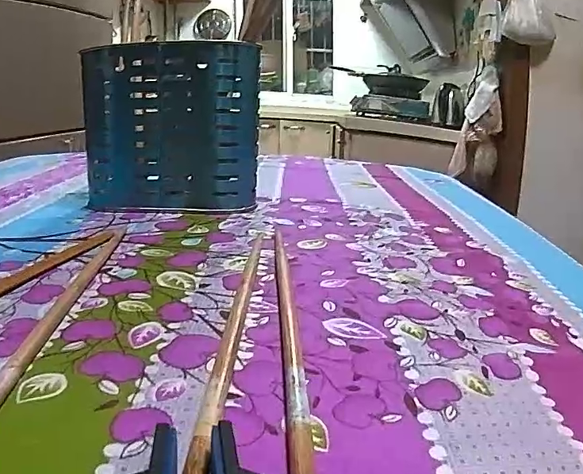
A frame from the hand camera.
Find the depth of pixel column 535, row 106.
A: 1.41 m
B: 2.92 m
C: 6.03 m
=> A
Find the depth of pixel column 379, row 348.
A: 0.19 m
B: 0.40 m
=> A
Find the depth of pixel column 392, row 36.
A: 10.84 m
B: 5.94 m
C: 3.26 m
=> C
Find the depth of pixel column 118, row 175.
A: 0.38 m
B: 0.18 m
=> A
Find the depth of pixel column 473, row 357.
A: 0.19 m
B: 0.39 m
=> A
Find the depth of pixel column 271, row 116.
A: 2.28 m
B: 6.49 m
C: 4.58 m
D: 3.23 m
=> D
